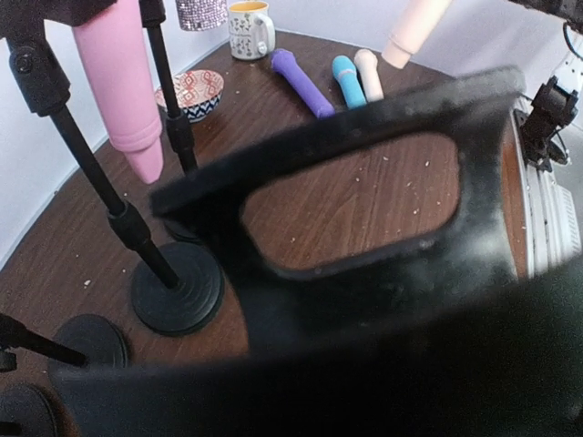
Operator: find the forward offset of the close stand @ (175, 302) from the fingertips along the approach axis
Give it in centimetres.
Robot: The approach depth from the fingertips to the close stand @ (175, 302) is about 17.0 cm.
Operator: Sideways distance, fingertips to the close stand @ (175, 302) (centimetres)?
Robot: To be in line with the close stand @ (175, 302), the fingertips should slide 13.1 cm to the left.
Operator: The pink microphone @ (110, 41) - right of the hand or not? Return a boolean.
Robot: False
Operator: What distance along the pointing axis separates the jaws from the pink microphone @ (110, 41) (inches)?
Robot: Along the gripper's pointing direction, the pink microphone @ (110, 41) lies ahead of the fingertips by 2.2 in.
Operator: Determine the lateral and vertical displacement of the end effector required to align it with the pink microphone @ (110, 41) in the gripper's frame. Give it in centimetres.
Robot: In the gripper's frame, pointing the fingers straight at the pink microphone @ (110, 41) calls for a shift of 8.1 cm to the left and 11.9 cm up.
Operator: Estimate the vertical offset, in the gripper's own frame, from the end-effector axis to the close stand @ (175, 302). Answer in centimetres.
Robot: The TCP, moving up or down in the tool frame to center on the close stand @ (175, 302), needs to go 10.4 cm down.
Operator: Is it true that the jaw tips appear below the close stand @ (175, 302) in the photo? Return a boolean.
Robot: True.
